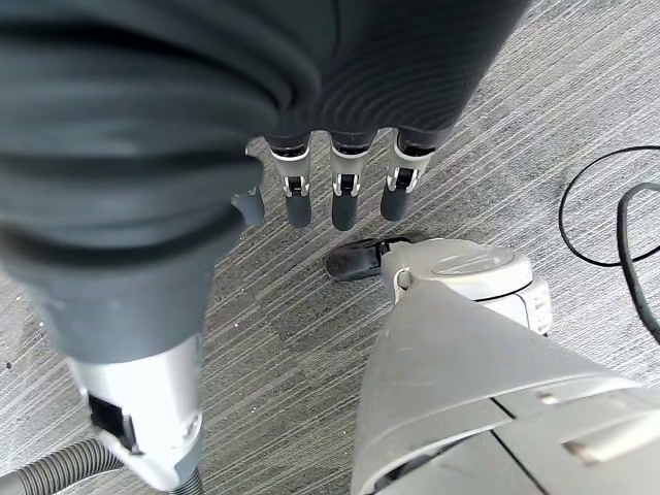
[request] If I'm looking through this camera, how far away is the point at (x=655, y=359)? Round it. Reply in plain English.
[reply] Relative to the camera, the point at (x=655, y=359) sits at a depth of 54 cm.
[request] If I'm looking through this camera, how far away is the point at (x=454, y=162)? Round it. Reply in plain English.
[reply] Relative to the camera, the point at (x=454, y=162) sits at a depth of 57 cm.
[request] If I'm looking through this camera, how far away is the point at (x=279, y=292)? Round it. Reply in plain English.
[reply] Relative to the camera, the point at (x=279, y=292) sits at a depth of 65 cm.
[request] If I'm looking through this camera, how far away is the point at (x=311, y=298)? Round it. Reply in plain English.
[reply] Relative to the camera, the point at (x=311, y=298) sits at a depth of 64 cm.
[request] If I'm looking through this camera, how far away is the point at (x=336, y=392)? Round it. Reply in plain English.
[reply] Relative to the camera, the point at (x=336, y=392) sits at a depth of 65 cm.
